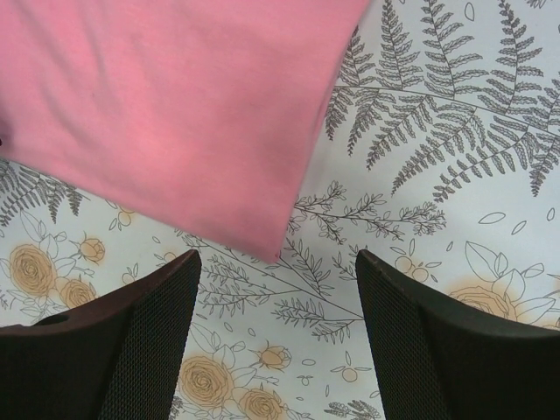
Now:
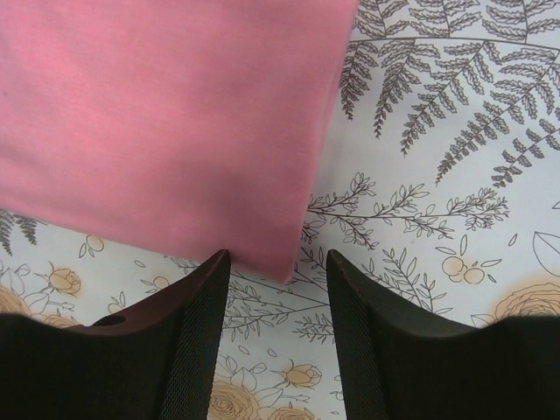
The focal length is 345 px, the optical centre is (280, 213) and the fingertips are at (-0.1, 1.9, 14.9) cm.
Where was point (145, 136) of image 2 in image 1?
[184, 134]
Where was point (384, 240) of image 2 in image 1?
[351, 237]
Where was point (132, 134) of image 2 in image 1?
[174, 132]
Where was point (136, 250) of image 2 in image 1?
[158, 225]
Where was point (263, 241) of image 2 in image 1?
[256, 227]
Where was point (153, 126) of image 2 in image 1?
[191, 127]
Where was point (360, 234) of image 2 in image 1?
[332, 231]
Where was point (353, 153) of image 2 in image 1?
[331, 165]
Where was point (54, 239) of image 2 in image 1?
[92, 212]
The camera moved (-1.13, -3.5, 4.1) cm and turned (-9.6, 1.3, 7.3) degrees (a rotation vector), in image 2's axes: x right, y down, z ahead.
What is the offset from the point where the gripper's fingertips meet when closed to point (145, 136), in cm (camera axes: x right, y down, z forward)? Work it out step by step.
Same point in image 1: (184, 134)
Lens distortion: small
With the camera's turn undone = (184, 134) rotated by (9.6, -1.3, -7.3) degrees = (157, 84)
Disparity in y = 84 - 136 = -52 px
Pixels from centre = 84 - 213 = -129 px
Depth = (focal length * move down - pixels from centre * move ahead) / disparity = (345 * (-3.5) - (-129) * 4.1) / (-52) = (-1207.5 - (-528.9)) / (-52) = -678.6 / (-52) = 13.1 cm
Right of the camera = (x - centre x) * depth / focal length = (145 - 280) * 13.1 / 345 = -5.1 cm
Down from the camera = (y - centre y) * depth / focal length = (136 - 213) * 13.1 / 345 = -2.9 cm
Offset = (right, down, depth) - fingertips = (-5.1, -2.9, 13.1) - (-0.1, 1.9, 14.9) = (-5.0, -4.8, -1.8) cm
Between the fingers? no
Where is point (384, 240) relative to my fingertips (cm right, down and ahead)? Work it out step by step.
Same point in image 1: (351, 237)
Lens distortion: small
With the camera's turn undone = (351, 237) rotated by (9.6, -1.3, -7.3) degrees = (342, 170)
Disparity in y = 170 - 240 = -70 px
Pixels from centre = 170 - 213 = -43 px
Depth = (focal length * move down - pixels from centre * move ahead) / disparity = (345 * (-3.5) - (-43) * 4.1) / (-70) = (-1207.5 - (-176.3)) / (-70) = -1031.2 / (-70) = 14.7 cm
Right of the camera = (x - centre x) * depth / focal length = (384 - 280) * 14.7 / 345 = 4.4 cm
Down from the camera = (y - centre y) * depth / focal length = (240 - 213) * 14.7 / 345 = 1.2 cm
Offset = (right, down, depth) - fingertips = (4.4, 1.2, 14.7) - (-0.1, 1.9, 14.9) = (4.5, -0.7, -0.2) cm
Between the fingers? maybe
